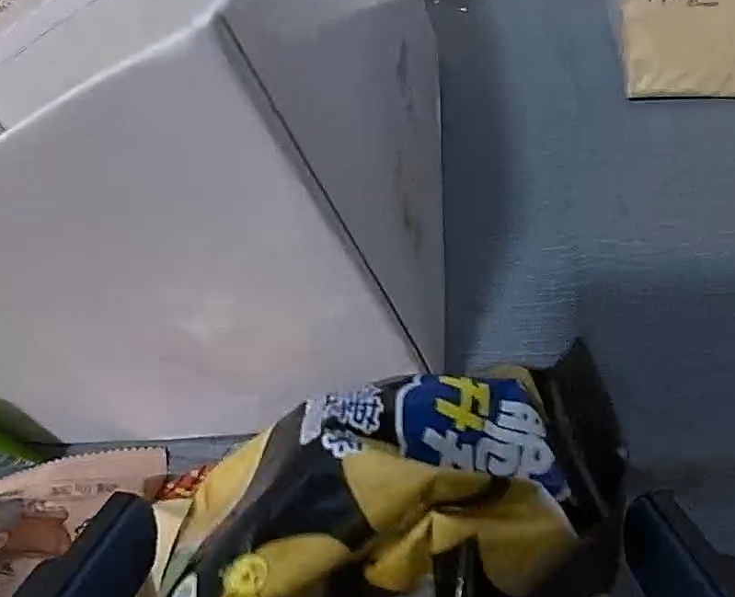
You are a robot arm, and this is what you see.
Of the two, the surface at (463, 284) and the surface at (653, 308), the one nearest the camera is the surface at (653, 308).
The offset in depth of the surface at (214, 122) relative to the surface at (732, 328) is -5.7cm.
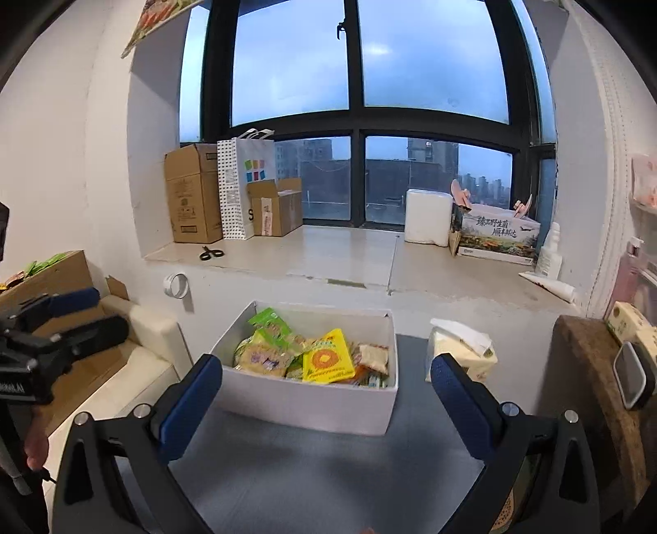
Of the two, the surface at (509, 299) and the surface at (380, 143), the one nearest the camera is the surface at (509, 299).
